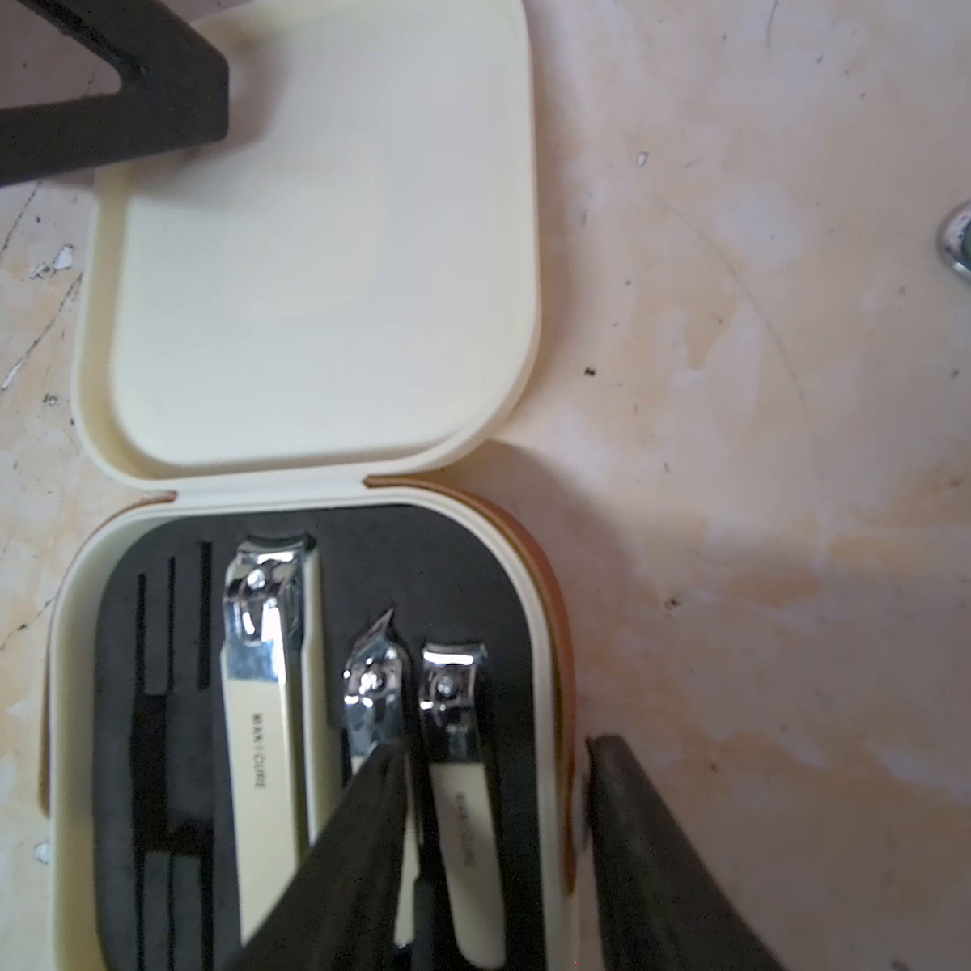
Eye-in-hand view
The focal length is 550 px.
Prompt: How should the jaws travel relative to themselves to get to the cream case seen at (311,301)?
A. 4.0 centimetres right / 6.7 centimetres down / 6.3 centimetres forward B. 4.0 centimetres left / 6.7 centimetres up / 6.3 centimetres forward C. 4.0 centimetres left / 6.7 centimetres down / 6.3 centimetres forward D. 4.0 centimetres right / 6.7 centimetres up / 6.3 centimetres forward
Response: B

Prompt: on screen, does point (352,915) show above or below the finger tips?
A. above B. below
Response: B

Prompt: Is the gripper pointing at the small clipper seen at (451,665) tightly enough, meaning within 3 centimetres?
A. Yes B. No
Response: A

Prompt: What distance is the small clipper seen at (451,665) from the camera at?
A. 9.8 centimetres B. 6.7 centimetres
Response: A

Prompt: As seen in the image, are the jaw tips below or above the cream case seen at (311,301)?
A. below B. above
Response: A

